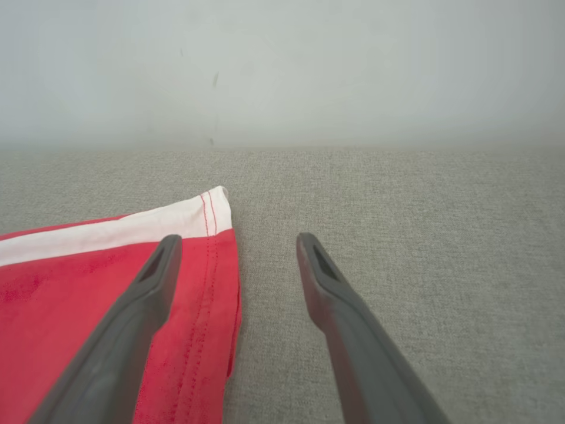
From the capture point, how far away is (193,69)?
0.342m

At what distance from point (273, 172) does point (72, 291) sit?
6.70 inches

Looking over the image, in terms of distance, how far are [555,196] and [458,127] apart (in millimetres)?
177

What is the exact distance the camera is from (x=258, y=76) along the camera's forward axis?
1.122 ft

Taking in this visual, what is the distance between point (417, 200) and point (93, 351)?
207 millimetres

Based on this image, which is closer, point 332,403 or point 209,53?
point 332,403

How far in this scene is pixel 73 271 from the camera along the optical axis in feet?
0.568

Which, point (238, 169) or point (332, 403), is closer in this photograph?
point (332, 403)

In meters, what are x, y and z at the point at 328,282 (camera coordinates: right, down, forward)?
(0.014, 0.021, 0.087)

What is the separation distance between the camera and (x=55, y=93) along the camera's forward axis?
14.78 inches

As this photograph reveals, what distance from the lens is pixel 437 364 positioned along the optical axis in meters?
0.135

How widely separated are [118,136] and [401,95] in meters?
0.384

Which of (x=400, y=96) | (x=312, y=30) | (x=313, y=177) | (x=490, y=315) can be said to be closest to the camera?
(x=490, y=315)

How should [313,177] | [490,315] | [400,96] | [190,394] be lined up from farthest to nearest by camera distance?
[400,96], [313,177], [490,315], [190,394]

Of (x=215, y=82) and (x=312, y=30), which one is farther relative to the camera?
(x=215, y=82)

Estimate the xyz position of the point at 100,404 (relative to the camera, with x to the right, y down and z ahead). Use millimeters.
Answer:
(-35, 38, 49)

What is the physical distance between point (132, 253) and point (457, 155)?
26.0 cm

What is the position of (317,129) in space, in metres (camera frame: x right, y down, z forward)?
(0.043, -0.104, 0.383)

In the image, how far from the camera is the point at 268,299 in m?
0.160

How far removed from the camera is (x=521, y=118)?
348mm

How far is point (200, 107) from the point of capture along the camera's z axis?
375 millimetres

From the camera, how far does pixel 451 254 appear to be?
17.7cm

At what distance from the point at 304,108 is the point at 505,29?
19.8 centimetres
